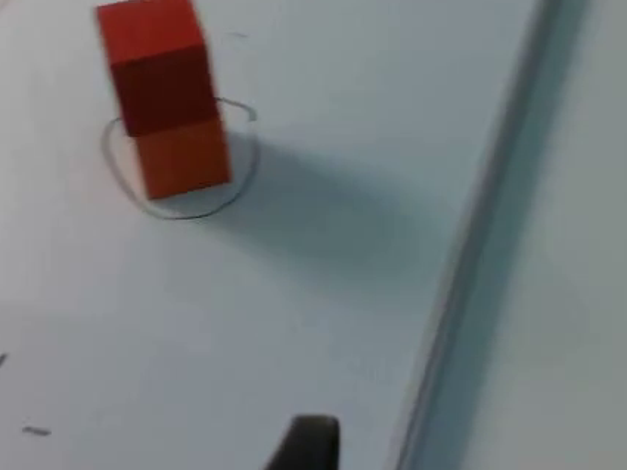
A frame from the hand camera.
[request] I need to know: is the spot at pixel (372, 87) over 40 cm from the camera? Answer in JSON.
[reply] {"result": true}
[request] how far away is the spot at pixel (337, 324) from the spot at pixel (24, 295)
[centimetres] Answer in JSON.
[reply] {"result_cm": 16.5}
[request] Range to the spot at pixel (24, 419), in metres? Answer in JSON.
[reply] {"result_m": 0.435}
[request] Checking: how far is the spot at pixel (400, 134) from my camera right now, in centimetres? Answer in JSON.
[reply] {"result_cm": 54.3}
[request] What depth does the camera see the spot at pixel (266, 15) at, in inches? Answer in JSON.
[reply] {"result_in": 24.9}
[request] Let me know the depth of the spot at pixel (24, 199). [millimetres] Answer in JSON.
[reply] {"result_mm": 530}
